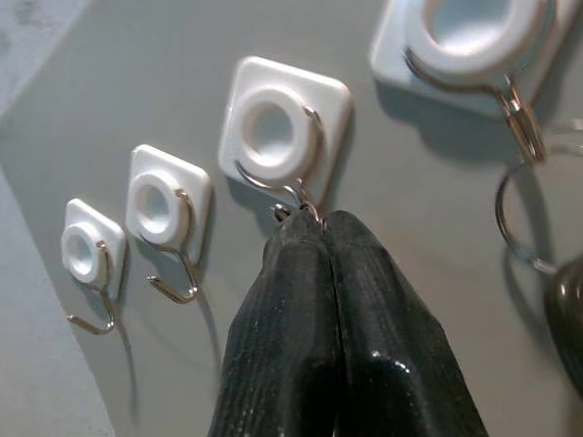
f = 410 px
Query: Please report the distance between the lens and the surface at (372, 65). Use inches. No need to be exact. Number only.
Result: 4
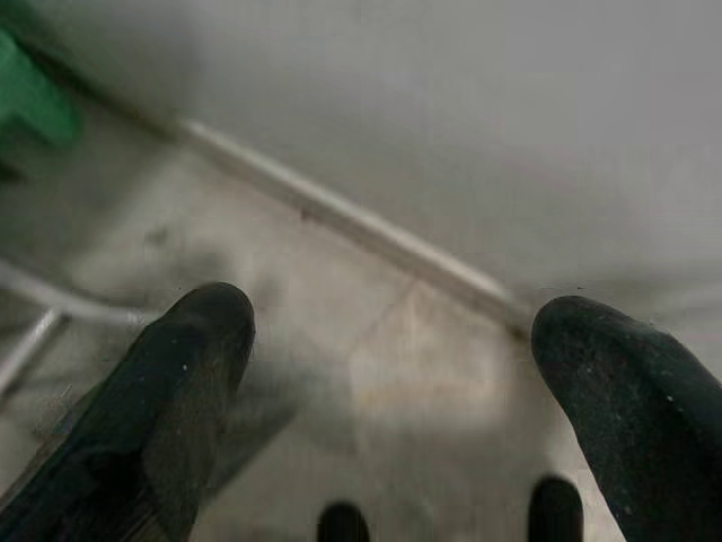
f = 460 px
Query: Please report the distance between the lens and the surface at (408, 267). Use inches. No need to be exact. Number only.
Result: 29
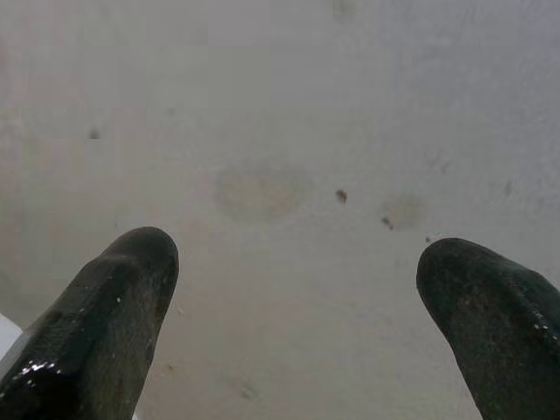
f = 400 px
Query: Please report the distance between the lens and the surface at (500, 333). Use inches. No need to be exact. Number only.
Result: 3
